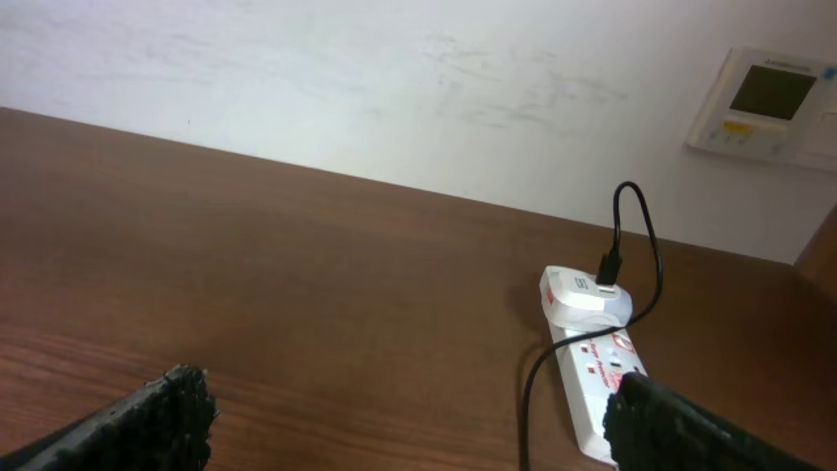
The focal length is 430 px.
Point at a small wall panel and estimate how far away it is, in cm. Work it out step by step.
Pixel: (767, 101)
Edges: (760, 161), (778, 53)
Size in pixels = √((778 − 760)² + (161 − 53)²) = 109 px
Actual size ≈ 13.2 cm
Depth = focal length × actual size ÷ size in pixels = 430 × 13.2 ÷ 109 = 52.1 cm
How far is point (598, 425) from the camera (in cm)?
27.8
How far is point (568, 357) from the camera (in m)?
0.34
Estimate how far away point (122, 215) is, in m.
0.44
